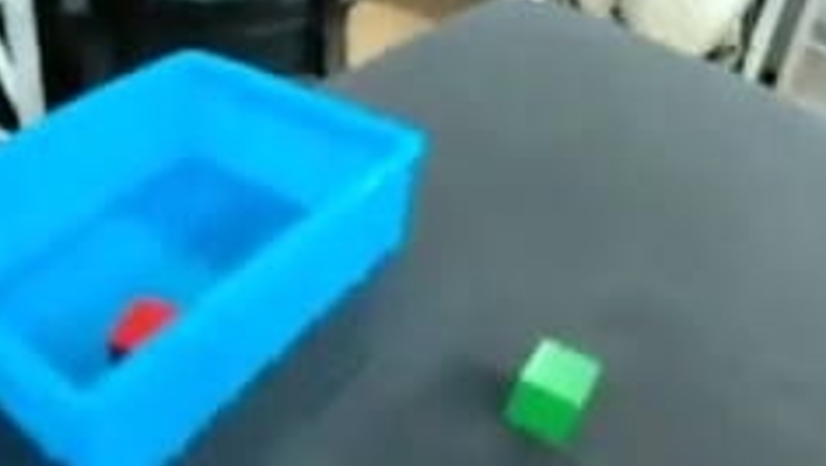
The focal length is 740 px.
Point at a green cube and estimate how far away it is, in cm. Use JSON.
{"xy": [551, 394], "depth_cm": 31.2}
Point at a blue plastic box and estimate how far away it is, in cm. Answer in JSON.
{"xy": [218, 187], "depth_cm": 42.4}
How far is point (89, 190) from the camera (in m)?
0.378
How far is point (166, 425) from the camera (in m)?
0.272
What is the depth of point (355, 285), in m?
0.384
